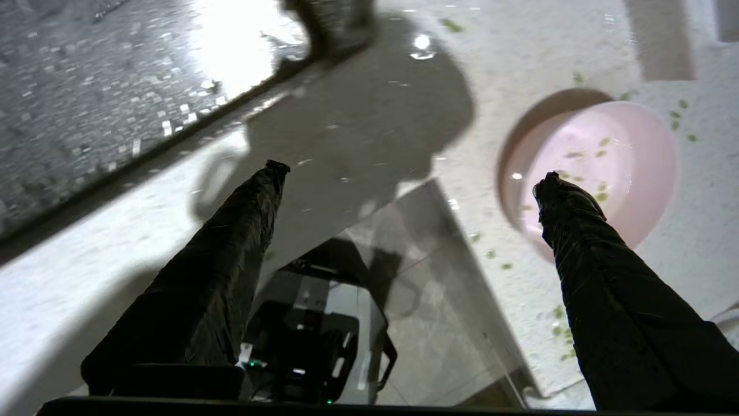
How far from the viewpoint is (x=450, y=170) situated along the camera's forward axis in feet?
1.004

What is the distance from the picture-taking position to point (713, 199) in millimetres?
390

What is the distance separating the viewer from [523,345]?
388mm

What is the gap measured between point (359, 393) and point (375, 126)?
97.2cm

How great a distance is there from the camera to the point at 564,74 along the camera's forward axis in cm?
30.2

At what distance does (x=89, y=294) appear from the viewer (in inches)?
10.62

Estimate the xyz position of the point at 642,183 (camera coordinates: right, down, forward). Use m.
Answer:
(0.258, -0.027, 0.355)

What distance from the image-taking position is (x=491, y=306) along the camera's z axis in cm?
36.1

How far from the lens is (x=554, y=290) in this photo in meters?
0.373

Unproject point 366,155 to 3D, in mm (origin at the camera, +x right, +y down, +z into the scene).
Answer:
(-3, -43, 286)

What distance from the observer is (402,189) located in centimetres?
30.2

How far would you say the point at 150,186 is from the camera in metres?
0.261

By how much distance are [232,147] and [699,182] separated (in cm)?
44.4

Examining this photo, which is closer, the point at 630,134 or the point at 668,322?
the point at 668,322

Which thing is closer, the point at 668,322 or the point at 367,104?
the point at 668,322

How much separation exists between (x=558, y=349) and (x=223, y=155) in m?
0.380

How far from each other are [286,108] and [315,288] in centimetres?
72.4

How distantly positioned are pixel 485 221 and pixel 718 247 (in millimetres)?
294

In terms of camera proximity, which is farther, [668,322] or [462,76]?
[462,76]

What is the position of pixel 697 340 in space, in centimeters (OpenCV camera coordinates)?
(6.1, 2.4, 7.0)

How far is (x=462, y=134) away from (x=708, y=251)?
33.2cm
